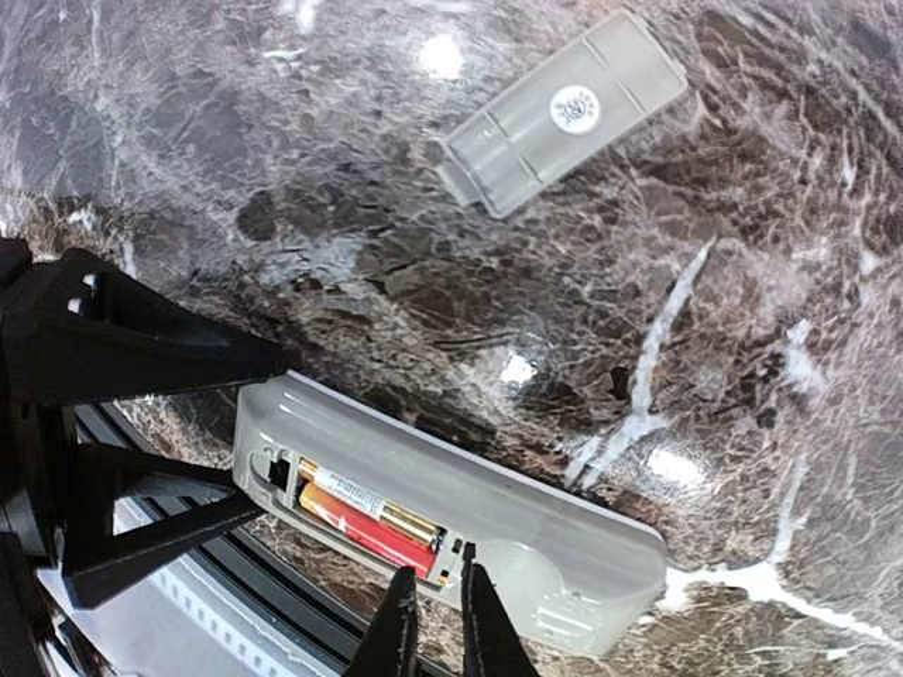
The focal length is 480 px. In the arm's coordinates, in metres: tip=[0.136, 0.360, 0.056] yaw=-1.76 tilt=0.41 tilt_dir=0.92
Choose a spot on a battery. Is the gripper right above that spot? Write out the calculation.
Battery: at (381, 539)
Where the gripper would land: (475, 523)
Offset right in the picture ≈ -0.026 m
Offset up in the picture ≈ -0.012 m
Picture right, in the arm's axes = (cos(yaw), sin(yaw)) = (cos(-1.76), sin(-1.76)) = (-0.188, -0.982)
Picture up, in the arm's axes = (-sin(yaw), cos(yaw)) = (0.982, -0.188)
Move = offset right × picture right + offset up × picture up = -0.026 × (-0.188, -0.982) + (-0.012) × (0.982, -0.188) = (-0.007, 0.028) m
Goal = tip + move = (0.136, 0.360) + (-0.007, 0.028) = (0.129, 0.388) m
Distance to move = √((-0.007)² + 0.028²) = 0.029 m
Lined up (within 0.02 m)? 0.029 ≥ 0.02, so no
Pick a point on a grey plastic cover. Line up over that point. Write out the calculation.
Grey plastic cover: at (613, 76)
Where the gripper would land: (475, 523)
Offset right in the picture ≈ 0.027 m
Offset up in the picture ≈ 0.106 m
Picture right, in the arm's axes = (cos(yaw), sin(yaw)) = (cos(-1.76), sin(-1.76)) = (-0.188, -0.982)
Picture up, in the arm's axes = (-sin(yaw), cos(yaw)) = (0.982, -0.188)
Move = offset right × picture right + offset up × picture up = 0.027 × (-0.188, -0.982) + 0.106 × (0.982, -0.188) = (0.099, -0.046) m
Goal = tip + move = (0.136, 0.360) + (0.099, -0.046) = (0.235, 0.314) m
Distance to move = √(0.099² + (-0.046)²) = 0.109 m
Lined up before moving (within 0.02 m)? 0.109 ≥ 0.02, so no
